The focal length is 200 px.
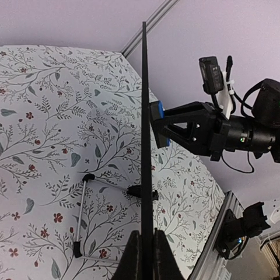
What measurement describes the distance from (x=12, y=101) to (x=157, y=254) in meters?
0.39

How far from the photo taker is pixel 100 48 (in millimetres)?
698

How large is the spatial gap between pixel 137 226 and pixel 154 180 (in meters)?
0.14

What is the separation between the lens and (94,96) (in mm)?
506

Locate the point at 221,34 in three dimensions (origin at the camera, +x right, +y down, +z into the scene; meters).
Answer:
(0.281, -0.369, 0.586)

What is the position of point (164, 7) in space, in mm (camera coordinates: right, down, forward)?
(92, -514, 649)

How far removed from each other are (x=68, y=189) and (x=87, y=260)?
125mm

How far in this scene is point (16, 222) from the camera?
0.768 feet

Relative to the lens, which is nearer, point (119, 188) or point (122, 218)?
point (122, 218)

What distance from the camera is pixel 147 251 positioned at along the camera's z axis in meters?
0.08

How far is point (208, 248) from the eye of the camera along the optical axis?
1.497 feet

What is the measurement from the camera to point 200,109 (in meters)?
0.30

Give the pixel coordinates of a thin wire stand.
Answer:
(80, 216)

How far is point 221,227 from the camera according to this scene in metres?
0.54

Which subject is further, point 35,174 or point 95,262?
point 35,174

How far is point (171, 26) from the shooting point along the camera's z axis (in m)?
0.67

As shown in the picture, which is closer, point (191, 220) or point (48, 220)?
point (48, 220)

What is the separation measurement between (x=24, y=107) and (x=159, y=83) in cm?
54.5
